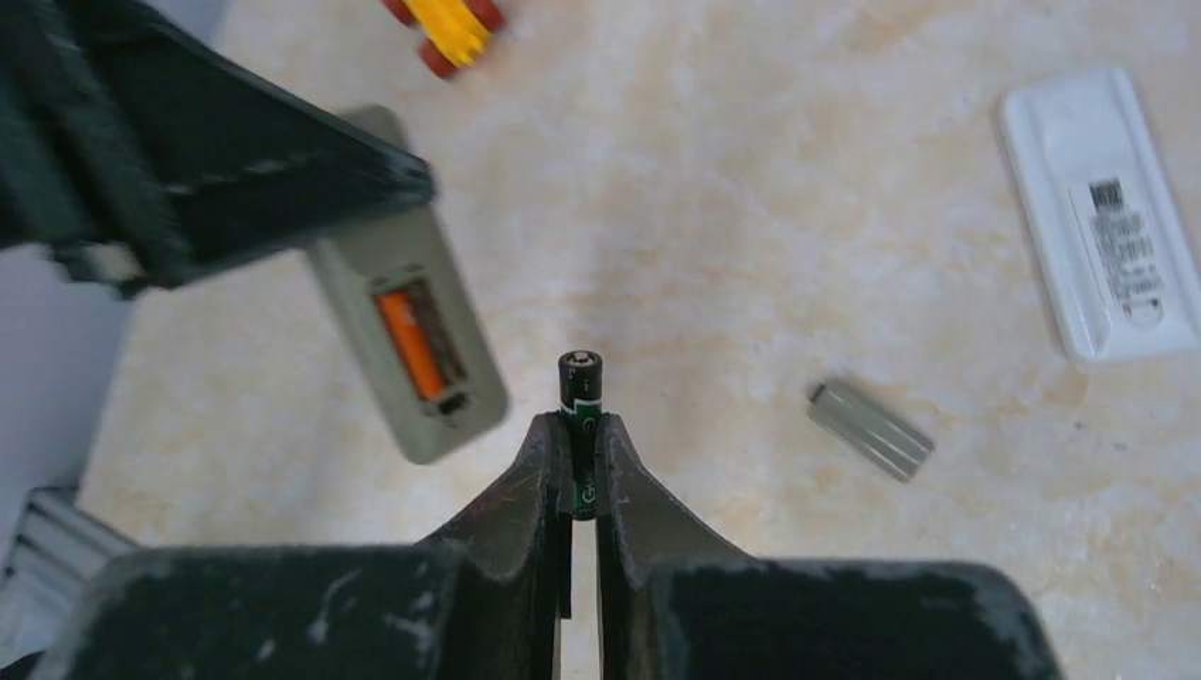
d(the white remote near (1111, 213), the dark green-black battery near (578, 384)) (inches): 10.3
the grey battery cover estimated length (inches): 2.4
width across the grey battery cover (inches): 1.0
lens-to-white remote distance (inches): 10.1
